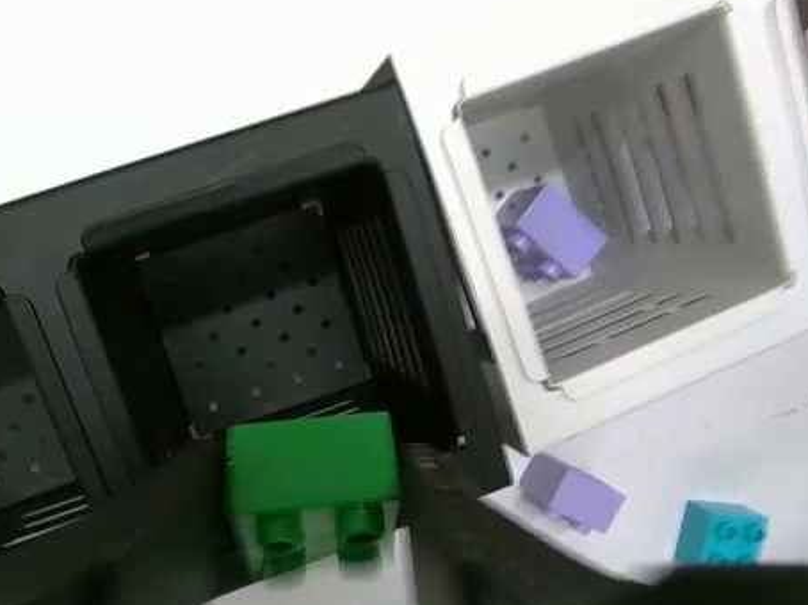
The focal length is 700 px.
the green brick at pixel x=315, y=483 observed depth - 5.3 in.
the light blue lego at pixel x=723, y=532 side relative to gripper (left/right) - Right.
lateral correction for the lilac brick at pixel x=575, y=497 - Right.
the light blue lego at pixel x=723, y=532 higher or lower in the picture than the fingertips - Lower.
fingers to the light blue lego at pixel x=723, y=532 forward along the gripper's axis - 2.8 in.
